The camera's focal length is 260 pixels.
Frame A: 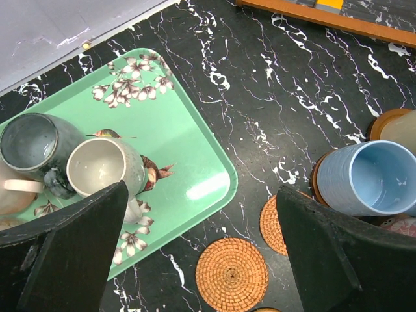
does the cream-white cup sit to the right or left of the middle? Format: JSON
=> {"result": "left"}
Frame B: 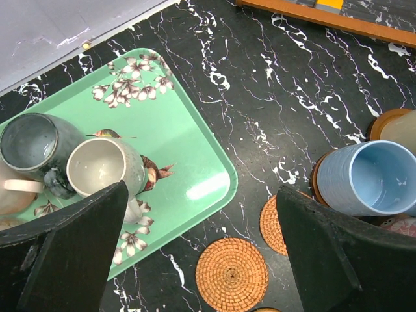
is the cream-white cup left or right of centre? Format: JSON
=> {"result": "left"}
